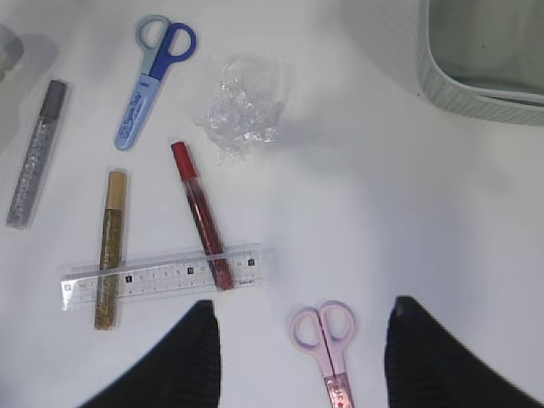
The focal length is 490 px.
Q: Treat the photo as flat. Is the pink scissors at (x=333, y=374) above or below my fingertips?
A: below
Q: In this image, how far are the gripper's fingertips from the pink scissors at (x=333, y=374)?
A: 29.2 cm
